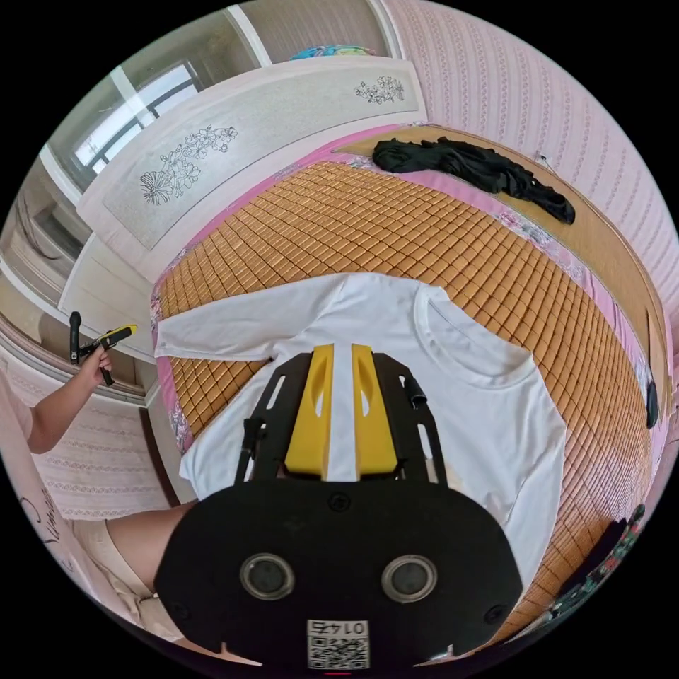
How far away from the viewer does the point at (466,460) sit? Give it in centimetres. 21.4 centimetres from the camera.
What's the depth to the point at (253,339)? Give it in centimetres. About 35.1 centimetres.
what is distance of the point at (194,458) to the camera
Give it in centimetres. That's 28.7 centimetres.
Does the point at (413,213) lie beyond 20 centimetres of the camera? yes
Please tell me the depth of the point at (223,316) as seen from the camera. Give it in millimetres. 395 millimetres, roughly.
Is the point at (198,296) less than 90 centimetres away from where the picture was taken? yes
